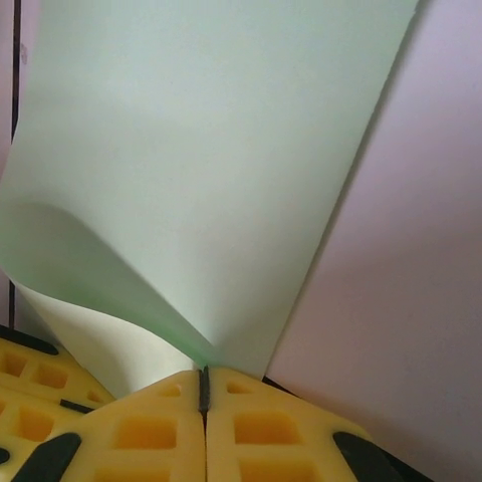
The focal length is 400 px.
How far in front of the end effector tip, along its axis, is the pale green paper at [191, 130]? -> Measured along the approach axis, the fingertips are short of the pale green paper at [191, 130] by 0.020 metres.
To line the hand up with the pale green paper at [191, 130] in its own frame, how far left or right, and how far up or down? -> In the gripper frame, pointing the fingers straight at the pale green paper at [191, 130] calls for a shift of 0.003 metres left and 0.056 metres up.
